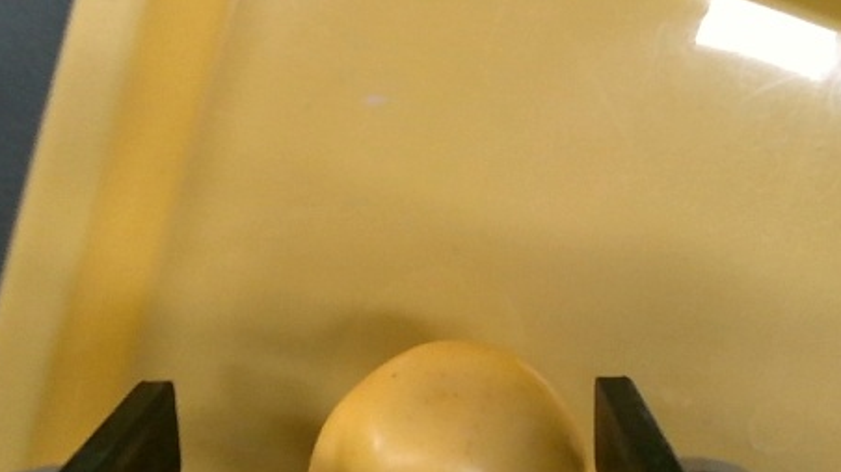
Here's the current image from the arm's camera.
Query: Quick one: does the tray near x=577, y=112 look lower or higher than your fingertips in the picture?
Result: Higher
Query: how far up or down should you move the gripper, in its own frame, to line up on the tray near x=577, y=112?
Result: 7.1cm up
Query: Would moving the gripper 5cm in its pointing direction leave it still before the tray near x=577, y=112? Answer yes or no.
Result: No
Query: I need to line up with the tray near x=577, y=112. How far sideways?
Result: 4.7cm right
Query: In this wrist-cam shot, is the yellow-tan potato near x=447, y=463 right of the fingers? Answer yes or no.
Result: Yes
